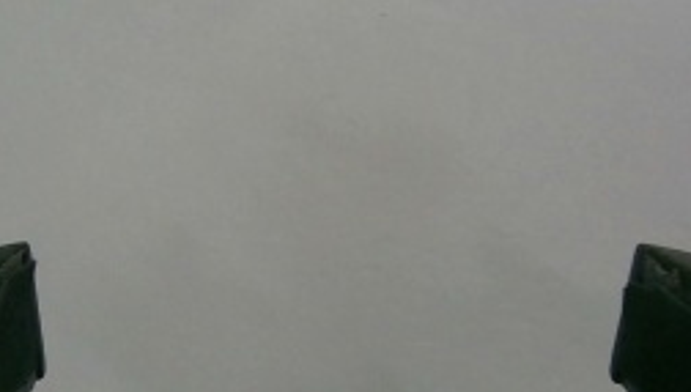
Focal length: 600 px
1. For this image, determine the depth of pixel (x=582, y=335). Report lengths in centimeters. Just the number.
18.0
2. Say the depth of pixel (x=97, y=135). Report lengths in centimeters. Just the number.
21.4
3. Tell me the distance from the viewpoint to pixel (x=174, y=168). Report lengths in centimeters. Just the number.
20.8
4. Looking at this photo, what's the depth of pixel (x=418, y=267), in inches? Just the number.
7.5
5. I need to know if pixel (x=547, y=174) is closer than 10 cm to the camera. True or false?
false
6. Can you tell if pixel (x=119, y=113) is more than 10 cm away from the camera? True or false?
true
